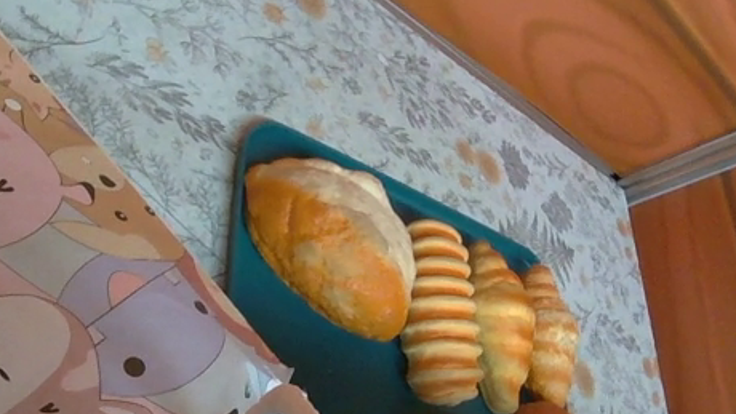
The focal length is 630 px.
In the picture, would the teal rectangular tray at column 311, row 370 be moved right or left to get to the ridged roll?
right
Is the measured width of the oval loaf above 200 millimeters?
no
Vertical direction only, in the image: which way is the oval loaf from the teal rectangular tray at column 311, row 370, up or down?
up
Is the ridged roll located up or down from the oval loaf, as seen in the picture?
down
